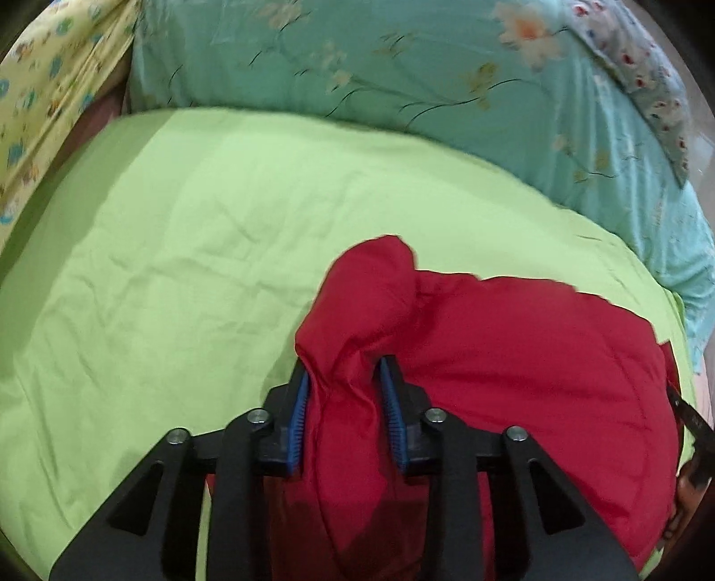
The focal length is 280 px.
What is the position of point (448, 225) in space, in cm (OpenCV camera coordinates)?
(10.6, -6.9, 26.1)

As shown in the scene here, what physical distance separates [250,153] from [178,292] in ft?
0.580

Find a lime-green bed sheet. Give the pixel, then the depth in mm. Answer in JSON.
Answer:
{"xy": [178, 267], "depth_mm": 186}

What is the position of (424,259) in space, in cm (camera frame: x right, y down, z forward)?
(7.0, -3.0, 23.4)

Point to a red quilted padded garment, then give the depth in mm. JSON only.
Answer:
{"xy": [513, 357], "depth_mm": 103}

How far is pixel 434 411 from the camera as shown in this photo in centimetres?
7.2

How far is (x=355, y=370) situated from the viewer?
0.324ft

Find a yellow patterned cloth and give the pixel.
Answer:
(40, 103)

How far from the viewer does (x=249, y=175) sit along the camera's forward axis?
24.4cm

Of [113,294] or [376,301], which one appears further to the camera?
[113,294]

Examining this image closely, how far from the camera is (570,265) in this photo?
0.285 meters

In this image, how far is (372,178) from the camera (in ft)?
0.892

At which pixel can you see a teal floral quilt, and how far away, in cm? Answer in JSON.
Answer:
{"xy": [402, 80], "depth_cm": 26.1}

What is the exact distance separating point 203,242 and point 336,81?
261mm

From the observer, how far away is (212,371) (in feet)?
0.506

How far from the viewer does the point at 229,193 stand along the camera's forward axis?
0.751 feet

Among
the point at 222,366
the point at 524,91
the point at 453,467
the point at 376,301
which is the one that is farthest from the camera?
the point at 524,91

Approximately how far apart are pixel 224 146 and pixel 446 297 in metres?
0.291

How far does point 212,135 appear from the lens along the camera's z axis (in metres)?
0.273

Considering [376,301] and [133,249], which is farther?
[133,249]

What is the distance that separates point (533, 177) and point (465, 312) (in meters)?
0.381
